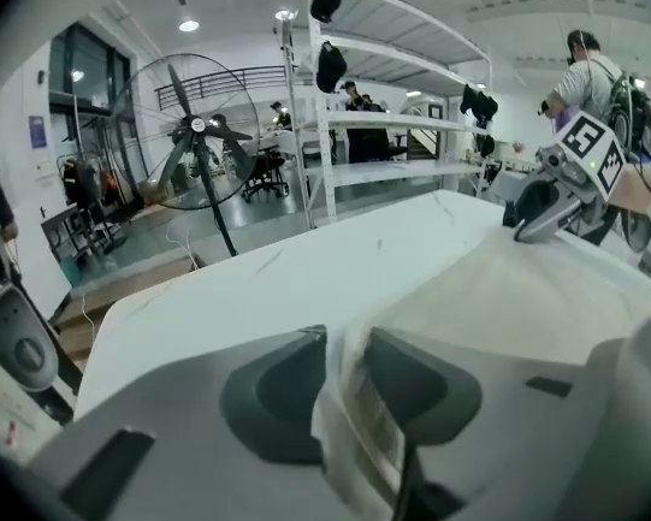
Query: How far is the standing fan seen at (195, 132) from me, looking through this camera, in cm?
Result: 62.1
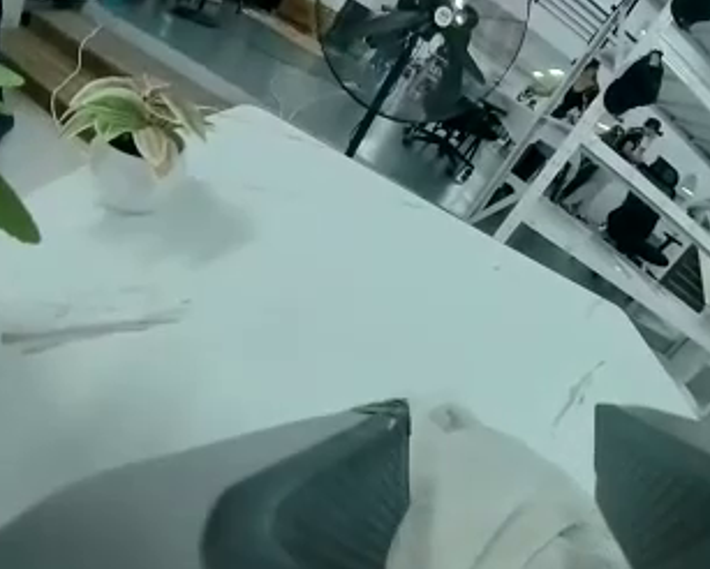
Query: How far is point (324, 373) from me, looking through this camera, in cm?
Result: 20.5
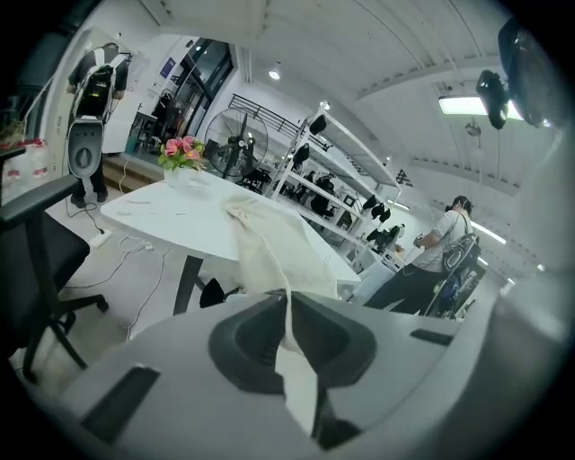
Query: How far is the fan seen at (235, 145) from me, looking through this camera, in cm?
Result: 130.5
